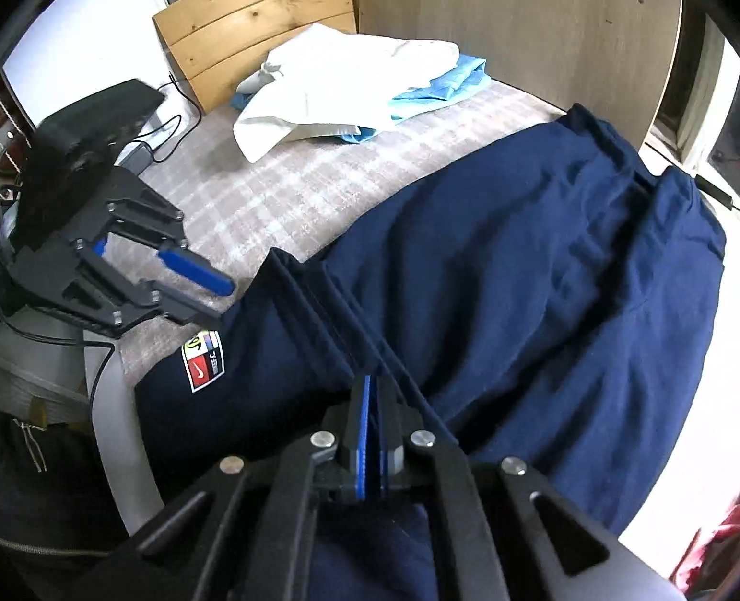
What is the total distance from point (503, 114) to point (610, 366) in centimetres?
29.3

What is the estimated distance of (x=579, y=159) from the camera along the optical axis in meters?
0.196

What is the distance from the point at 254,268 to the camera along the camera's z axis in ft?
0.729

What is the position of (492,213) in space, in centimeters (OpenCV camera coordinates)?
(8.1, -5.8, 17.8)

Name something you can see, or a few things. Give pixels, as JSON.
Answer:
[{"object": "wooden headboard", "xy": [257, 33]}]

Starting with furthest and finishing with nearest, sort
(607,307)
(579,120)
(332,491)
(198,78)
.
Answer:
(198,78) > (579,120) > (607,307) > (332,491)

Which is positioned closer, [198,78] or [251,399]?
[251,399]

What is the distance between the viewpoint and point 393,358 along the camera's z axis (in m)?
0.144

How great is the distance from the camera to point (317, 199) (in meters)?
0.243

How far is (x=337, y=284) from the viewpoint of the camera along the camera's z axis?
17.0 centimetres

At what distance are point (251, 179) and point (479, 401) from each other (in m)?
0.294

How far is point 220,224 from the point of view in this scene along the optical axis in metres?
0.258

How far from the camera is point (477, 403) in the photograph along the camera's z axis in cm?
13.1

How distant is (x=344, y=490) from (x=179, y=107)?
2.008 feet

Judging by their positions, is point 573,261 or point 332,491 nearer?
point 332,491

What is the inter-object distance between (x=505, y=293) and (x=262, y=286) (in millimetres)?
147

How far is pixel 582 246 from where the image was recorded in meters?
0.161

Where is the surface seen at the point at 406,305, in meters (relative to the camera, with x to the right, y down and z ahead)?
(0.020, 0.002, 0.161)
